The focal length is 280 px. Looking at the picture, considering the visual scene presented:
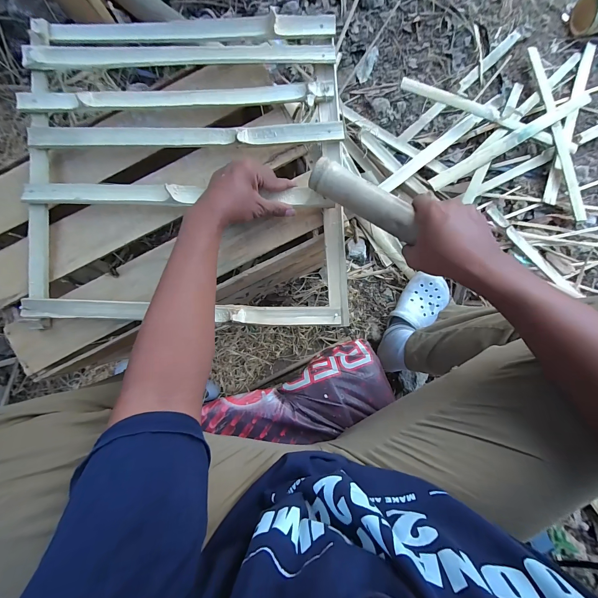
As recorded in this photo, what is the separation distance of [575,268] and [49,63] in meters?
1.198

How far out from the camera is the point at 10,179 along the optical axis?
0.486 metres

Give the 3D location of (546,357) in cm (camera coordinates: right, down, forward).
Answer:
(25.6, 6.1, 30.2)

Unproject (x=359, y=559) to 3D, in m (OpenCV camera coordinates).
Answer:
(0.046, 0.198, 0.216)

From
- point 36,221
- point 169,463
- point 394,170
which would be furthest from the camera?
point 394,170

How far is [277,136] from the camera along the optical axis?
1.474 ft

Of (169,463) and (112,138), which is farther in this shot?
(112,138)

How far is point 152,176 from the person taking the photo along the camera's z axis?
0.474 m

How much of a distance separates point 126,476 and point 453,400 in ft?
1.274

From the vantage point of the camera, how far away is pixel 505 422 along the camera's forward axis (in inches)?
13.41

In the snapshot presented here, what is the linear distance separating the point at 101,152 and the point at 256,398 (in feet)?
1.661

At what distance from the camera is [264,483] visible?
0.348m

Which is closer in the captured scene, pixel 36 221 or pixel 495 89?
pixel 36 221

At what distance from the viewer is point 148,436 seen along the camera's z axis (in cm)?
25.6

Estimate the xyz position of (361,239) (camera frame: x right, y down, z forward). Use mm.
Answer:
(174, -166, 804)

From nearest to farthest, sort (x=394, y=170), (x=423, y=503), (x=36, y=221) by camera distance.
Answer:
(x=423, y=503) < (x=36, y=221) < (x=394, y=170)

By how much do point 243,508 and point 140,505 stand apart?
0.508ft

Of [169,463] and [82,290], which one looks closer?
[169,463]

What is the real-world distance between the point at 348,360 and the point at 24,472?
0.479 meters

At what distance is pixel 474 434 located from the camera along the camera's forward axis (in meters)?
0.355

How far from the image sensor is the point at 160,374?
0.298 meters

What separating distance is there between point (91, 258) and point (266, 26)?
0.465 metres

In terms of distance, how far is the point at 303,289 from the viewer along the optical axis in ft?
2.594
